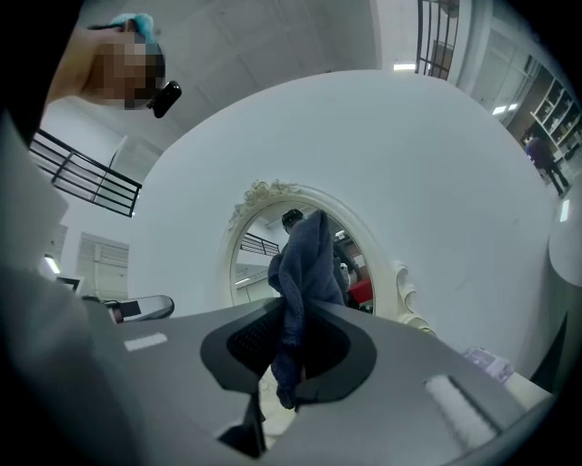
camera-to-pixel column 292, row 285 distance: 3.7in
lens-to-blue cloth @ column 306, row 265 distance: 3.9in
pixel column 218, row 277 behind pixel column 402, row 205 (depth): 4.3in
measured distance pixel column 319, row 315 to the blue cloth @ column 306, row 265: 1.4in
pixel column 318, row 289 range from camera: 3.9in
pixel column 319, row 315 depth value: 3.0in
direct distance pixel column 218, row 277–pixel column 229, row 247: 4.5in
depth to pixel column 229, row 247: 18.4in
